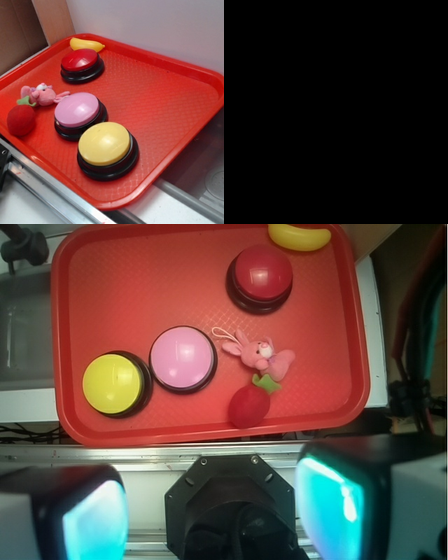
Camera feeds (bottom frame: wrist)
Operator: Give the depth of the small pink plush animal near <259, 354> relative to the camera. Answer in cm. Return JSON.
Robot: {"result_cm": 27.2}
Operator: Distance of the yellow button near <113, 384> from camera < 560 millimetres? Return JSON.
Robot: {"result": true}
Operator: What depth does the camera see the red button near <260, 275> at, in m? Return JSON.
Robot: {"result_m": 0.268}
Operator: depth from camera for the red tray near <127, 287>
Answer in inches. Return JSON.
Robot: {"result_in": 12.0}
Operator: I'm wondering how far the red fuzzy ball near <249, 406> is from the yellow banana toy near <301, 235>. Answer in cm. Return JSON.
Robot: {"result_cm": 23.7}
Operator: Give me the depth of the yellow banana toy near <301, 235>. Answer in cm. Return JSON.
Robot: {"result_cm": 29.0}
